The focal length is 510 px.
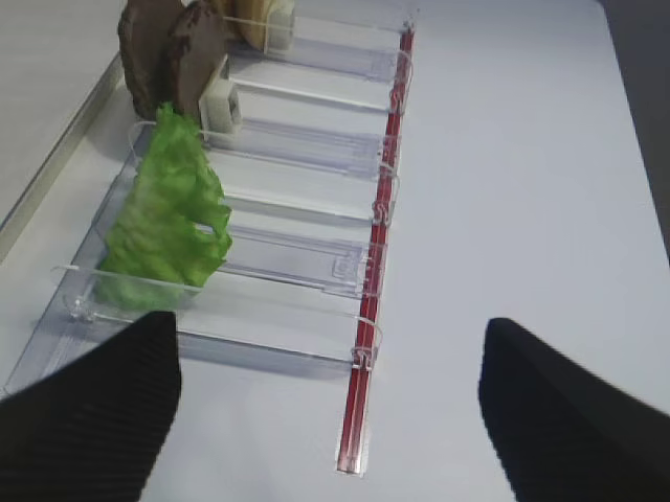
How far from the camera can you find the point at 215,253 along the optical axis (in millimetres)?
279

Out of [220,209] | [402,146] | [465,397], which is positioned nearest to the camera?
[220,209]

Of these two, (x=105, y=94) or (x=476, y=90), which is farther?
(x=476, y=90)

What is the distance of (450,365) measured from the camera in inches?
12.03

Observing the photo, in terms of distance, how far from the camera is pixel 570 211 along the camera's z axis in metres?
0.381

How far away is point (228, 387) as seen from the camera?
0.942 feet

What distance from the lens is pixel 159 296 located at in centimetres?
29.5

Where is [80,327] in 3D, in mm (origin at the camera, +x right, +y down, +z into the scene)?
(-150, 54, 299)

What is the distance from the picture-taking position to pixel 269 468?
265mm

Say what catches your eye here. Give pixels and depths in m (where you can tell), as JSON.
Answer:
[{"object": "patties", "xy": [173, 58], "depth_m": 0.311}, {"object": "clear holder", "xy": [303, 272]}]

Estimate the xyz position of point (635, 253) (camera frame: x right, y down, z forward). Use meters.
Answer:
(0.210, 0.013, 0.364)

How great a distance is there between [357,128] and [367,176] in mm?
51

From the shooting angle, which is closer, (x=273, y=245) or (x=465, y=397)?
(x=465, y=397)

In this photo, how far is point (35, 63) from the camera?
421mm

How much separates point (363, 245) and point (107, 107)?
0.232 metres

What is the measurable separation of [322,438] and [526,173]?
0.832ft

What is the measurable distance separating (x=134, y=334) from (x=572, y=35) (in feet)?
1.770

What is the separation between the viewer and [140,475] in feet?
0.334
